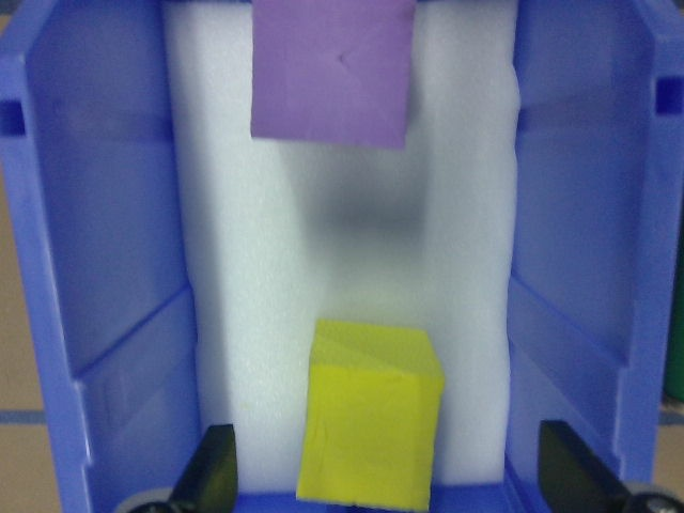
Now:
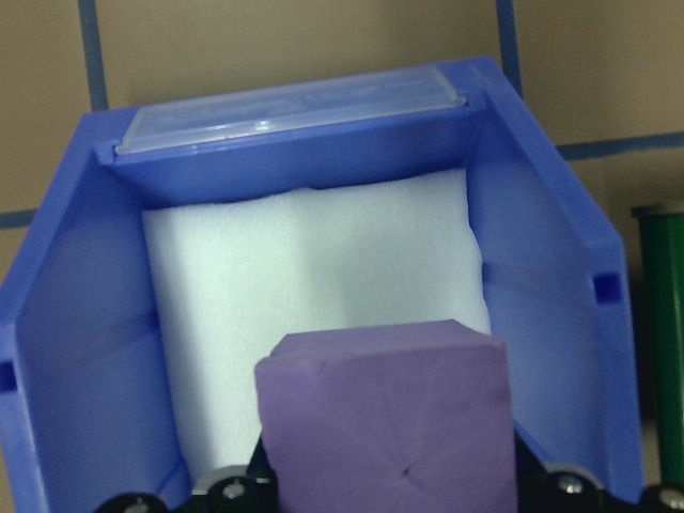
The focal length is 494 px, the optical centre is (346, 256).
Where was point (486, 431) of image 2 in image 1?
moved
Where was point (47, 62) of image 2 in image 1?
out of view
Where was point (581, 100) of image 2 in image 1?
out of view
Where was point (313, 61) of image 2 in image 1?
out of view
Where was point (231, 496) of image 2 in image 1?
on the gripper
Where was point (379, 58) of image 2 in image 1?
out of view
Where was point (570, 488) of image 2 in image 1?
on the gripper
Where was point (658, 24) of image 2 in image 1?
out of view
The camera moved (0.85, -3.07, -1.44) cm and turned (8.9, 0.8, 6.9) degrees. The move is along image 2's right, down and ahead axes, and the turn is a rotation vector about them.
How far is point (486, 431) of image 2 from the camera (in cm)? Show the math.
In image 1: it moved, so can't triangulate
Estimated depth: about 10.9 cm
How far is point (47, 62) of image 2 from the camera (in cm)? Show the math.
In image 1: out of view, so can't triangulate
Estimated depth: about 28.9 cm
